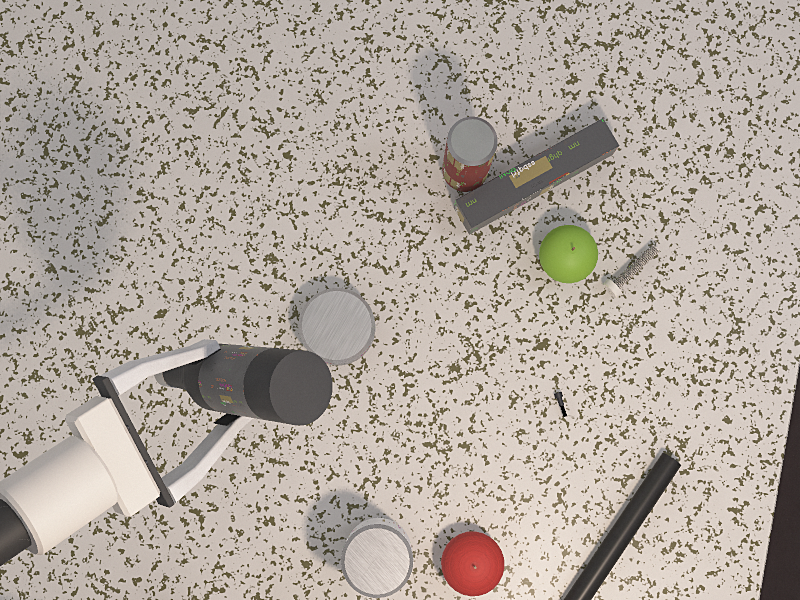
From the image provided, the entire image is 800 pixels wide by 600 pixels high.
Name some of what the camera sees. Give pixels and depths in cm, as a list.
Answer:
- can (337, 326): 128.2 cm

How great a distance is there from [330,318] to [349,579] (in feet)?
0.937

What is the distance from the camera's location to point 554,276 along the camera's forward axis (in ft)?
4.223

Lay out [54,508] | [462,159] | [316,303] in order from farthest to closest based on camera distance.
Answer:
[316,303] > [462,159] > [54,508]

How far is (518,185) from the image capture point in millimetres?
1294

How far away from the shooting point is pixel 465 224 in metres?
1.316

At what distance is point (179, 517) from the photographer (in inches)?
50.80

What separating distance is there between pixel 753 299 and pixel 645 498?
0.262 m

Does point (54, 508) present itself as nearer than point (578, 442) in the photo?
Yes

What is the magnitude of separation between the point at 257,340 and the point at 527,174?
1.173 feet

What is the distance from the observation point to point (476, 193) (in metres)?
1.293

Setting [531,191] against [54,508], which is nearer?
[54,508]

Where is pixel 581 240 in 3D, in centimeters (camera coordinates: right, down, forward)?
(19.9, -6.5, 127.2)

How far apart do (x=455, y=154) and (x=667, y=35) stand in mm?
339

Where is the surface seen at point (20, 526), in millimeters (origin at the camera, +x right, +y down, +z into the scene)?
(-288, 172, 879)

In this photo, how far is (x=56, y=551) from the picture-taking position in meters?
1.285

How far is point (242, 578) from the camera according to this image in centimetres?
128.2

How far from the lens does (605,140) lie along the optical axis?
4.268 ft
